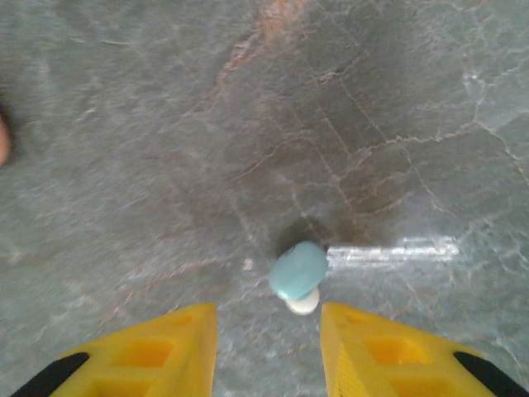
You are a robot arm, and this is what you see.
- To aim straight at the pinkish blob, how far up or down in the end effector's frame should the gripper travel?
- 42 mm up
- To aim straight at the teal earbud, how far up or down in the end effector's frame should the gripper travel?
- 6 mm up
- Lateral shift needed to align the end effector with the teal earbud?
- 9 mm right
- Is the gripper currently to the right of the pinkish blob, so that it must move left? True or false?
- true
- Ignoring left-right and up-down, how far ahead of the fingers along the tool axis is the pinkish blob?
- ~43 mm
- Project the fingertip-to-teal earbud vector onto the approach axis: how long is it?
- ~13 mm
